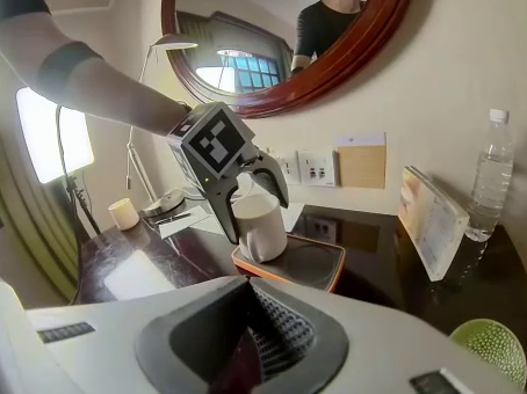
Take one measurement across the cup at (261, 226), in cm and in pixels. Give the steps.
Physical size ≈ 6.8 cm
Edge pixels: (240, 231), (283, 222)
Apparent size = √((283 − 240)² + (231 − 222)²) = 44 px
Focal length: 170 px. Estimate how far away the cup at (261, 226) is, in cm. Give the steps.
Distance from the camera = focal length × physical size ÷ apparent size = 170 × 6.8 ÷ 44 = 26.3 cm
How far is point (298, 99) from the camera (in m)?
0.341
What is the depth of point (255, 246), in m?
0.261
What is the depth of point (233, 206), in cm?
28.5
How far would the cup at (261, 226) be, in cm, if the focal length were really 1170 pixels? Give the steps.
Distance from the camera = focal length × physical size ÷ apparent size = 1170 × 6.8 ÷ 44 = 180.8 cm
